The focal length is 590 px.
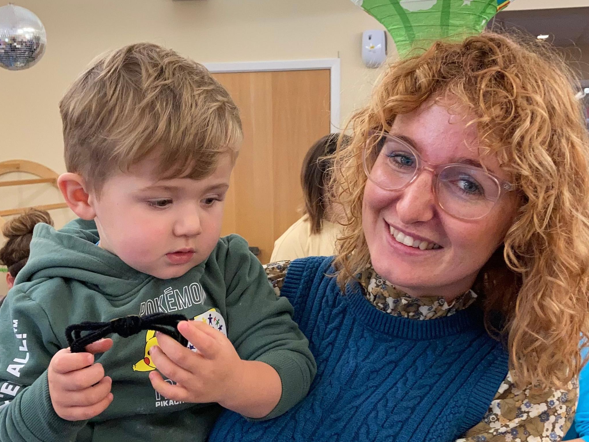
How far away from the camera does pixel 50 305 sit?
901 mm

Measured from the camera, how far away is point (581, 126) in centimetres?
102

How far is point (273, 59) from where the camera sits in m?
4.68

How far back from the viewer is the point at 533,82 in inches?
38.2

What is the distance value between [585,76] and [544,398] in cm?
795

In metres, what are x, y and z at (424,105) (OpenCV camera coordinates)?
(0.22, -0.19, 1.00)

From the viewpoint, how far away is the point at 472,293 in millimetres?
1130

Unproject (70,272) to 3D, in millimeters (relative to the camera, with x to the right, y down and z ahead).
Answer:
(-356, 82, 936)

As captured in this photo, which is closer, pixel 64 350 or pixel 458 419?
pixel 64 350

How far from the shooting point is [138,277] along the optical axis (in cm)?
99

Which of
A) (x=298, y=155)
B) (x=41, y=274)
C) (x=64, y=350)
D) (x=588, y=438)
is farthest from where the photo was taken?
(x=298, y=155)

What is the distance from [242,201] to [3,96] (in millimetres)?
2282

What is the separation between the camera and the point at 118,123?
893mm

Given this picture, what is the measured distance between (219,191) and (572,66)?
76 centimetres

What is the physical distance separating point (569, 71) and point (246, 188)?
389 cm

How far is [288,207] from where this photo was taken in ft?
15.8

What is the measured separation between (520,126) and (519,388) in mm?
433

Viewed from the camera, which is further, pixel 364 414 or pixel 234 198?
pixel 234 198

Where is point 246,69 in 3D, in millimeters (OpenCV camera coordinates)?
(-385, -1209, 4712)

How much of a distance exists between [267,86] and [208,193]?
3925 mm

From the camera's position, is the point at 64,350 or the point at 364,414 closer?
the point at 64,350

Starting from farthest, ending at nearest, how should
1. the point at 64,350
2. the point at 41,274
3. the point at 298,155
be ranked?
the point at 298,155
the point at 41,274
the point at 64,350

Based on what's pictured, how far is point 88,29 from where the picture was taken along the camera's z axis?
15.8 feet
